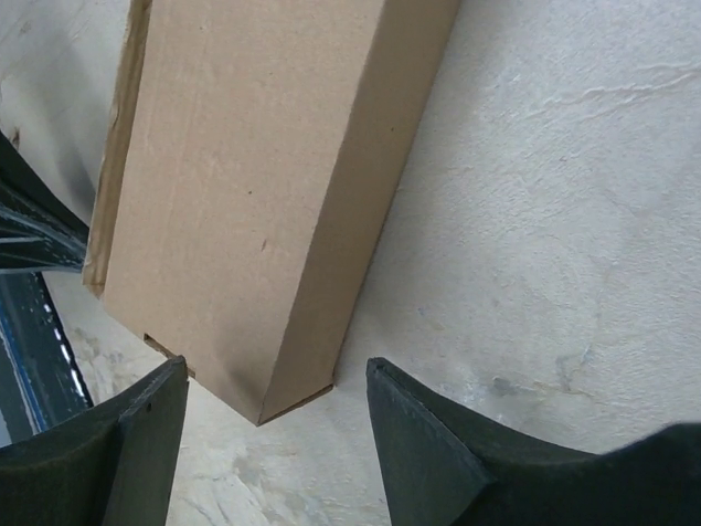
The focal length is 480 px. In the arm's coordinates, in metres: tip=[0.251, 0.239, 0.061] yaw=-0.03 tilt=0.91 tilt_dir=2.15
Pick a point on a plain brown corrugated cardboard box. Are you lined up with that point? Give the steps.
Plain brown corrugated cardboard box: at (286, 87)
Spot straight below the gripper: (283, 354)
Offset right in the picture ≈ 0.004 m
Offset up in the picture ≈ 0.080 m
Picture right, in the arm's axes = (cos(yaw), sin(yaw)) = (cos(-0.03), sin(-0.03)) = (1.000, -0.030)
Picture up, in the arm's axes = (-sin(yaw), cos(yaw)) = (0.030, 1.000)
Move = offset right × picture right + offset up × picture up = 0.004 × (1.000, -0.030) + 0.080 × (0.030, 1.000) = (0.006, 0.080) m
New position = tip + move = (0.251, 0.239) + (0.006, 0.080) = (0.257, 0.319) m
Length of the move = √(0.006² + 0.080²) = 0.080 m
Lined up (within 0.02 m)? 0.080 ≥ 0.02, so no
